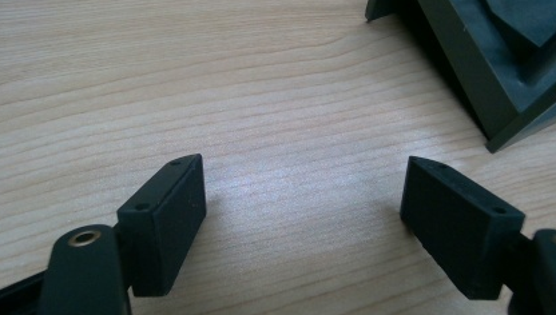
pixel <95, 102> distance from viewpoint (inches) = 5.2
pixel <389, 247> depth (from camera) (inches) = 4.1
lens-to-pixel <104, 192> distance (inches) = 4.4
sensor-to-pixel <427, 40> distance (inches) = 6.0
Euclidean distance pixel <95, 102> to pixel <301, 90> (inches) = 3.8
